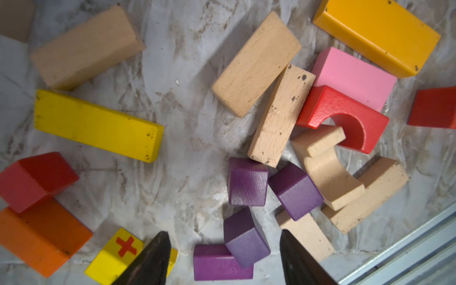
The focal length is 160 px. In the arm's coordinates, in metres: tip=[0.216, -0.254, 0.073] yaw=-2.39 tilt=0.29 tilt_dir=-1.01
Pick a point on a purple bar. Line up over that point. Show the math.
Purple bar: pixel (219, 263)
Going straight down, the gripper lands at: (222, 191)
Offset right in the image ~ -0.004 m
Offset up in the image ~ -0.064 m
Image right, in the arm's axes = (cos(yaw), sin(yaw)) = (cos(-2.39), sin(-2.39)) = (-0.731, -0.683)
Image up, in the arm's axes = (-sin(yaw), cos(yaw)) = (0.683, -0.731)
Move = offset right * image right + offset up * image up = -0.004 * (-0.731, -0.683) + (-0.064) * (0.683, -0.731) = (-0.041, 0.050) m
Goal = tip + move = (0.216, -0.254) + (-0.041, 0.050) = (0.175, -0.204) m
Distance to move = sqrt((-0.041)**2 + 0.050**2) = 0.065 m
Lined up before the move (within 0.02 m)? 0.065 >= 0.02, so no
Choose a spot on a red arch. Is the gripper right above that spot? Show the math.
Red arch: pixel (345, 116)
Going straight down, the gripper lands at: (222, 191)
Offset right in the image ~ 0.094 m
Offset up in the image ~ 0.065 m
Image right, in the arm's axes = (cos(yaw), sin(yaw)) = (cos(-2.39), sin(-2.39)) = (-0.731, -0.683)
Image up, in the arm's axes = (-sin(yaw), cos(yaw)) = (0.683, -0.731)
Move = offset right * image right + offset up * image up = 0.094 * (-0.731, -0.683) + 0.065 * (0.683, -0.731) = (-0.024, -0.112) m
Goal = tip + move = (0.216, -0.254) + (-0.024, -0.112) = (0.192, -0.366) m
Distance to move = sqrt((-0.024)**2 + (-0.112)**2) = 0.115 m
Lined up (within 0.02 m)? 0.115 >= 0.02, so no
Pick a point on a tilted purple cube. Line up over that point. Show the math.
Tilted purple cube: pixel (244, 237)
Going straight down, the gripper lands at: (222, 191)
Offset right in the image ~ 0.017 m
Offset up in the image ~ -0.027 m
Image right, in the arm's axes = (cos(yaw), sin(yaw)) = (cos(-2.39), sin(-2.39)) = (-0.731, -0.683)
Image up, in the arm's axes = (-sin(yaw), cos(yaw)) = (0.683, -0.731)
Move = offset right * image right + offset up * image up = 0.017 * (-0.731, -0.683) + (-0.027) * (0.683, -0.731) = (-0.031, 0.008) m
Goal = tip + move = (0.216, -0.254) + (-0.031, 0.008) = (0.185, -0.246) m
Distance to move = sqrt((-0.031)**2 + 0.008**2) = 0.032 m
Lined up before the move (within 0.02 m)? 0.032 >= 0.02, so no
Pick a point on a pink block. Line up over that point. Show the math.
Pink block: pixel (352, 76)
Going straight down, the gripper lands at: (222, 191)
Offset right in the image ~ 0.100 m
Offset up in the image ~ 0.093 m
Image right, in the arm's axes = (cos(yaw), sin(yaw)) = (cos(-2.39), sin(-2.39)) = (-0.731, -0.683)
Image up, in the arm's axes = (-sin(yaw), cos(yaw)) = (0.683, -0.731)
Move = offset right * image right + offset up * image up = 0.100 * (-0.731, -0.683) + 0.093 * (0.683, -0.731) = (-0.010, -0.136) m
Goal = tip + move = (0.216, -0.254) + (-0.010, -0.136) = (0.206, -0.390) m
Distance to move = sqrt((-0.010)**2 + (-0.136)**2) = 0.136 m
Lined up before the move (within 0.02 m)? 0.136 >= 0.02, so no
